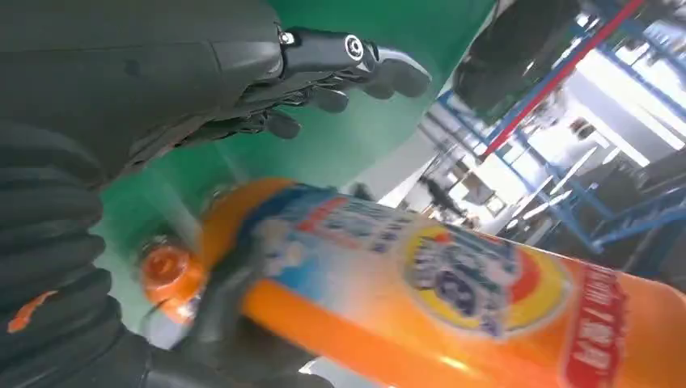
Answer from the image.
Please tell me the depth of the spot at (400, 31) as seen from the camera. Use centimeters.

43.1 centimeters

